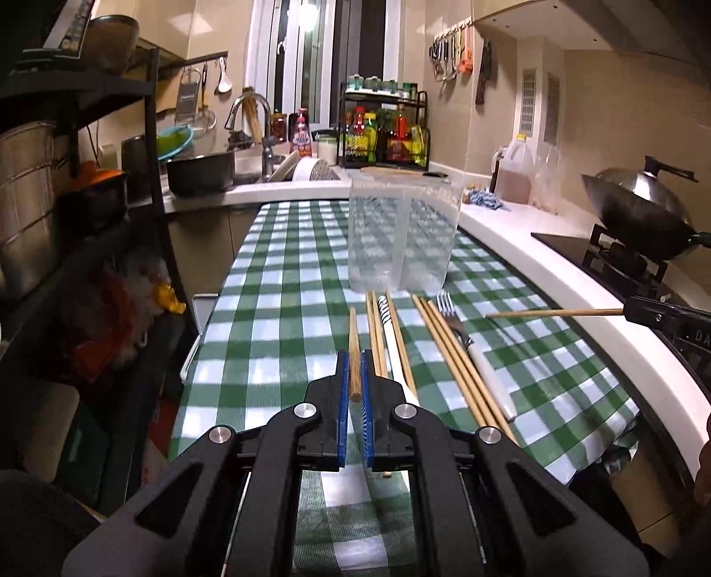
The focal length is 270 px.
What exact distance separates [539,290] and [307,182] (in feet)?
2.31

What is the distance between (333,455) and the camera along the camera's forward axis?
64 mm

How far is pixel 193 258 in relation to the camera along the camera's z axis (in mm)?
771

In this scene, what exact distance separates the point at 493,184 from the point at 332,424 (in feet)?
3.41

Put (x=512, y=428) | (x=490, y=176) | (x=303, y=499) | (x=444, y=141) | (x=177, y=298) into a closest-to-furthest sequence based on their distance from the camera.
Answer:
(x=303, y=499) → (x=512, y=428) → (x=177, y=298) → (x=490, y=176) → (x=444, y=141)

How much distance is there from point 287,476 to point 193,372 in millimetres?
232

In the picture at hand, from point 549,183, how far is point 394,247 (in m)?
0.77

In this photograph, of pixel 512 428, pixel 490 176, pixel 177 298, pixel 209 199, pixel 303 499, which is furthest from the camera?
pixel 490 176

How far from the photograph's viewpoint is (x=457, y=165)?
36.79 inches

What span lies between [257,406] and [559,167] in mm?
1007

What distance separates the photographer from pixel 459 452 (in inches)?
2.52

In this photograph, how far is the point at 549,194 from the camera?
2.379 feet

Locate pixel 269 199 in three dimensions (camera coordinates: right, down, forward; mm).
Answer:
(-249, -258, 728)

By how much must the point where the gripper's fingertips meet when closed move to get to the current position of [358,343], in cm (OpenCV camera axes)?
(0.3, 2.3, 15.4)

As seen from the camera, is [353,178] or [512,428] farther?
[353,178]

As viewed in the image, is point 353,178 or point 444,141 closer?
point 353,178

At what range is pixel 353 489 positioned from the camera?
152 millimetres

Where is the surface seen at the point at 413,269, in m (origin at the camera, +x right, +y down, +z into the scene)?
(0.076, -0.027, 0.365)

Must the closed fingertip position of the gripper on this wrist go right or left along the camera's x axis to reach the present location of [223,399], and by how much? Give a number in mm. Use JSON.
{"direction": "left", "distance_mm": 117}

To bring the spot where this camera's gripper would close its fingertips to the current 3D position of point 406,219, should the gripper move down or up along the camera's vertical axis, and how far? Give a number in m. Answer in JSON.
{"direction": "up", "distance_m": 0.121}

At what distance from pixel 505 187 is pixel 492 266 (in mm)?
507

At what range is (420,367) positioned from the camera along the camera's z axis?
0.25m

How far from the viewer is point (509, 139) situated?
2.734 feet

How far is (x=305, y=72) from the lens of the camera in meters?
1.04

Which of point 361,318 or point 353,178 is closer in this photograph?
point 353,178

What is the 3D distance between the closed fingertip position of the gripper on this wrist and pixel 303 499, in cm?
11.5

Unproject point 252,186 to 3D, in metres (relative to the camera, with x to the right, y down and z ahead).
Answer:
(-0.319, -0.314, 0.757)
